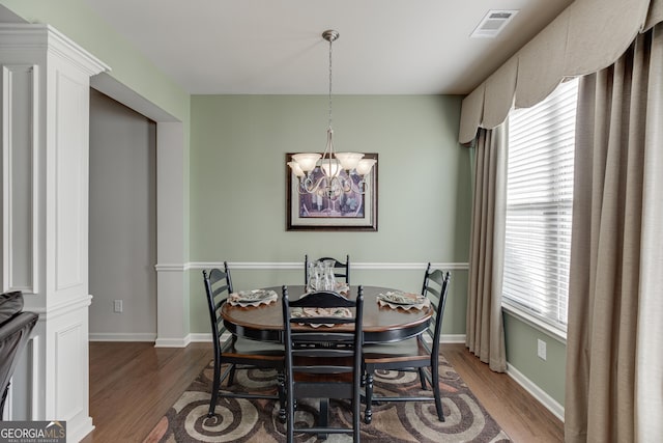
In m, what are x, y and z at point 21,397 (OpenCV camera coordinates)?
(-1.63, 0.93, 1.84)

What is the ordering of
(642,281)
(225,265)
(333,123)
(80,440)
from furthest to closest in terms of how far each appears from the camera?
(333,123)
(225,265)
(80,440)
(642,281)

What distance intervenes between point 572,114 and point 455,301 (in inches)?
85.5

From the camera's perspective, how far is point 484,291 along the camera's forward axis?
10.7 feet

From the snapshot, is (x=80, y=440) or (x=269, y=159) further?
(x=269, y=159)

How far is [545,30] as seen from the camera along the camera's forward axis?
228 centimetres

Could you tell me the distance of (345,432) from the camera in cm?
183

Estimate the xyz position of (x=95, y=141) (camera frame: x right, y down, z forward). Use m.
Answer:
(-2.53, -0.85, 3.75)

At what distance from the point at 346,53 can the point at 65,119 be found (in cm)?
198

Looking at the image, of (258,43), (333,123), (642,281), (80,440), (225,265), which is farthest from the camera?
(333,123)

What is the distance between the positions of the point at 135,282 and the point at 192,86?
2152 mm

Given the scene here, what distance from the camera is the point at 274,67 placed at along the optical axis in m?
3.10

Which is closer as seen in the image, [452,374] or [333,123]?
[452,374]

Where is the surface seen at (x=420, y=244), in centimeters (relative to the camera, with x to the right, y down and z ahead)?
(96, 25, 379)

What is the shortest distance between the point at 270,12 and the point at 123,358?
129 inches

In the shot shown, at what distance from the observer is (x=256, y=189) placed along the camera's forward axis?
149 inches

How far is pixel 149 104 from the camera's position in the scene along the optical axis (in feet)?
10.0

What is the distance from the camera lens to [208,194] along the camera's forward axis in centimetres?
381

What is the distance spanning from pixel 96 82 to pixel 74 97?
0.54 meters

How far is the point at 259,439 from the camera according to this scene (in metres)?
2.14

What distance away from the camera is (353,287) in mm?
3057

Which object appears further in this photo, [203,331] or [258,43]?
[203,331]

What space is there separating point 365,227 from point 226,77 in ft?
6.65
